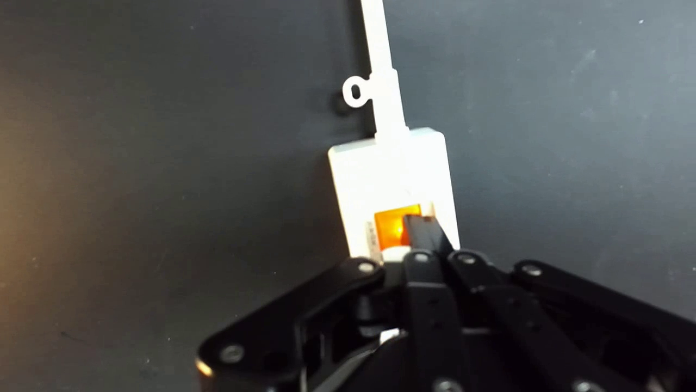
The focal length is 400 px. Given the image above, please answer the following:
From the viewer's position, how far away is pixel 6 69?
0.618 ft

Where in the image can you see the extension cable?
(389, 172)

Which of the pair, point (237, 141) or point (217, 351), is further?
point (237, 141)

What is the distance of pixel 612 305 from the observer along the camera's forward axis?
104 mm

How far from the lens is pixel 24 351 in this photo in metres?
0.22

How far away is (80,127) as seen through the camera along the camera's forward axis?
19.6cm

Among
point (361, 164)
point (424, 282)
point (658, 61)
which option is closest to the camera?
point (424, 282)

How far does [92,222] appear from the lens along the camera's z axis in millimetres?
207

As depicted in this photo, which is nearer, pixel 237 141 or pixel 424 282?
pixel 424 282

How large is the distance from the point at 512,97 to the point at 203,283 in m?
0.19

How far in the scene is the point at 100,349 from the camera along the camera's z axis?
0.22m

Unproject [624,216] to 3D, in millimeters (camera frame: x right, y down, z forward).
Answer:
(156, 11, 227)

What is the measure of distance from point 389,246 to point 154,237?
0.12 meters

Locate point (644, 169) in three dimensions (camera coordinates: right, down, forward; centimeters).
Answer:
(16.3, -1.6, 22.2)

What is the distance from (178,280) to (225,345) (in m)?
0.15

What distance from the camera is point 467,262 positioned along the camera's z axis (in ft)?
0.41

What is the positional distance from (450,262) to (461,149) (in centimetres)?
10.2

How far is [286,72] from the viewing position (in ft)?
0.65
